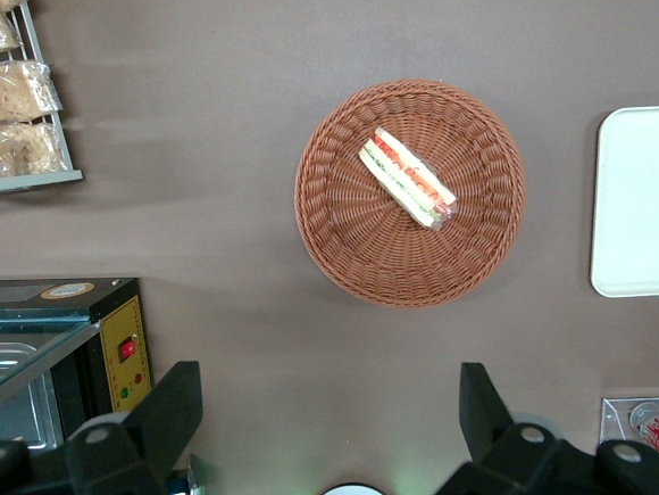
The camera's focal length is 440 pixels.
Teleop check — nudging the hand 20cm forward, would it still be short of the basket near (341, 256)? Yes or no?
yes
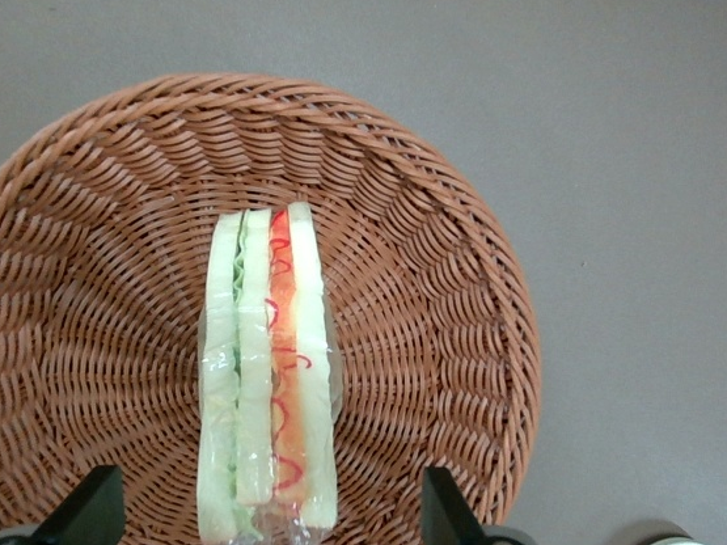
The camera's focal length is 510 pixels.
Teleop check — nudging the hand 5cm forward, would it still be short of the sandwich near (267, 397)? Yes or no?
no
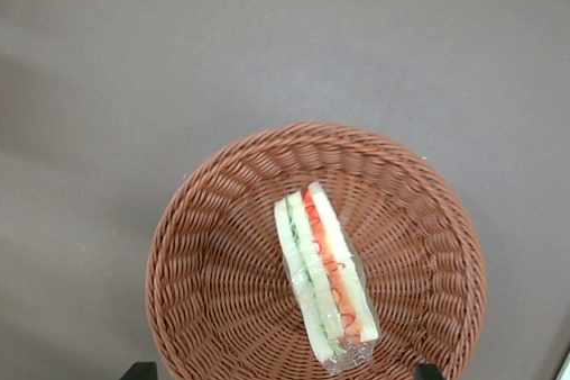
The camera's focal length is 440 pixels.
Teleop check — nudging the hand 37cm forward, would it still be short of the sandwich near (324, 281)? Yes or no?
no
